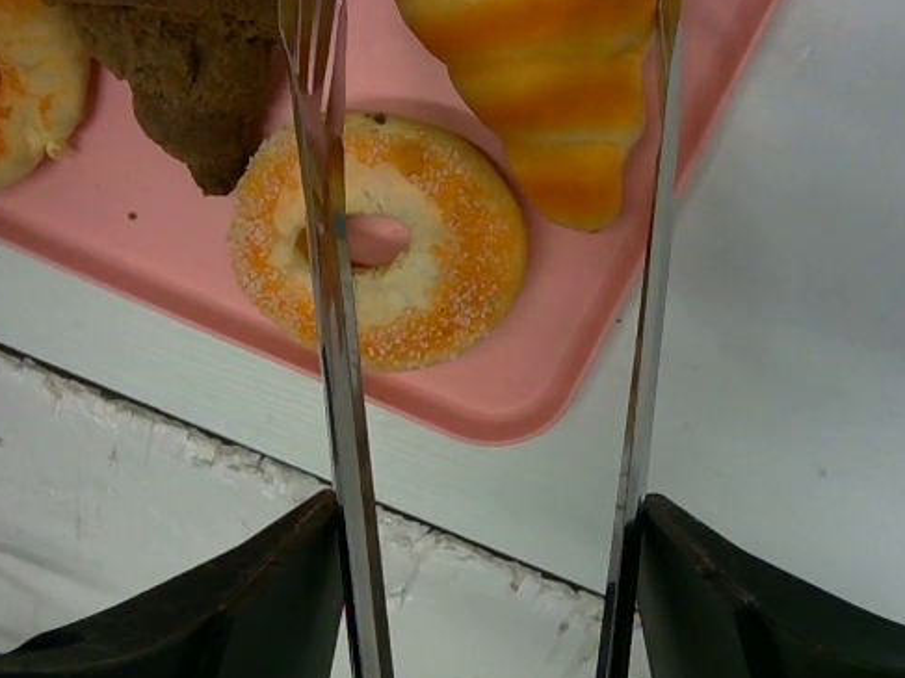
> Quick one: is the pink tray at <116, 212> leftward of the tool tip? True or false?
True.
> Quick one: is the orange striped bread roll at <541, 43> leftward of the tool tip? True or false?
False.
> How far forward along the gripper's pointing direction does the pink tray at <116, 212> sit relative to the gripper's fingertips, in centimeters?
14.8 centimeters or so.
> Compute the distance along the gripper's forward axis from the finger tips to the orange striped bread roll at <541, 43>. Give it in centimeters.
About 10.7 centimeters, forward only.
